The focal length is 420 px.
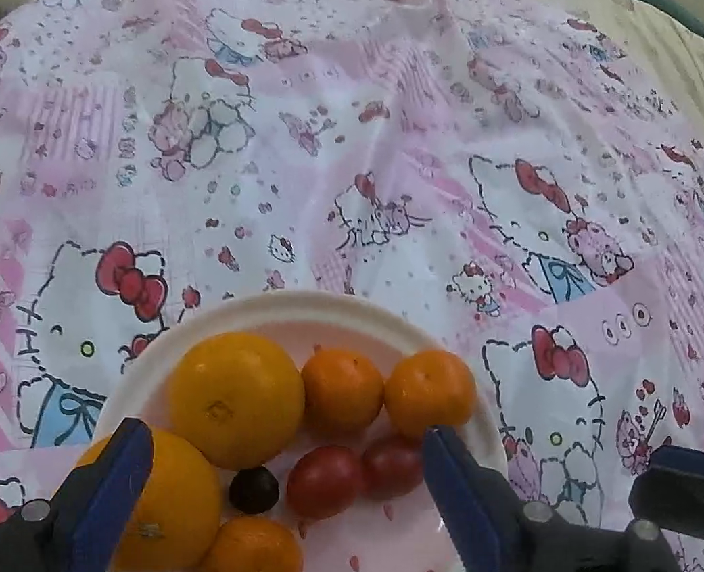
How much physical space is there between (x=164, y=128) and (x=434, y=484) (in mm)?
314

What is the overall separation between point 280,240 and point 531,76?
1.261ft

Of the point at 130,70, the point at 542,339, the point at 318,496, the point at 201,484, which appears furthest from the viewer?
the point at 130,70

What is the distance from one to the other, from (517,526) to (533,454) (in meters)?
0.156

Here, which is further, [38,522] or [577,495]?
[577,495]

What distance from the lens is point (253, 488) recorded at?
170 mm

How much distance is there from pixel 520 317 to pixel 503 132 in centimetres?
19.3

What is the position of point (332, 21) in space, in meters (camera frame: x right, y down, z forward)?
(-0.011, -0.323, 0.436)

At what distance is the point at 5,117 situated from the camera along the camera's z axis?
0.810 ft

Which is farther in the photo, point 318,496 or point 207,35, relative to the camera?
point 207,35

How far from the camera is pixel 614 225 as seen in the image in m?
0.298

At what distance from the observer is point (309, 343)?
0.216 m

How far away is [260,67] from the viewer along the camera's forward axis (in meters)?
0.357

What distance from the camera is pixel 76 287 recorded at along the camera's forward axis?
21.1 centimetres

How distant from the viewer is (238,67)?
341mm

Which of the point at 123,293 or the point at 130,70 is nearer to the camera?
the point at 123,293

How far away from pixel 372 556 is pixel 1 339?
23.6 cm

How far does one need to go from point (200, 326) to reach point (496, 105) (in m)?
0.328

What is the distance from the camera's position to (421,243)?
0.272 meters

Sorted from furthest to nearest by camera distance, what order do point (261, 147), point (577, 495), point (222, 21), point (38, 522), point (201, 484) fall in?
point (222, 21), point (261, 147), point (577, 495), point (201, 484), point (38, 522)

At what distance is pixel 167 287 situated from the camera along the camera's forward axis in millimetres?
224

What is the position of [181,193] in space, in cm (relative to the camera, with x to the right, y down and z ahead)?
(-11.4, -6.5, 26.2)

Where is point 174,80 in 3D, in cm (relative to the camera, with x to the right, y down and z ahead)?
(-14.5, -18.2, 30.7)
